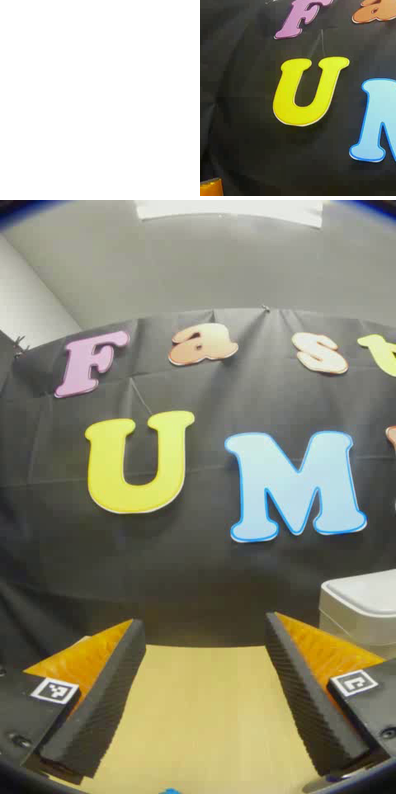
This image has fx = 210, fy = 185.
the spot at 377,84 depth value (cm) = 63.2
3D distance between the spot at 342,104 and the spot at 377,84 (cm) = 13.9
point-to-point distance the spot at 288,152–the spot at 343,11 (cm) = 71.0
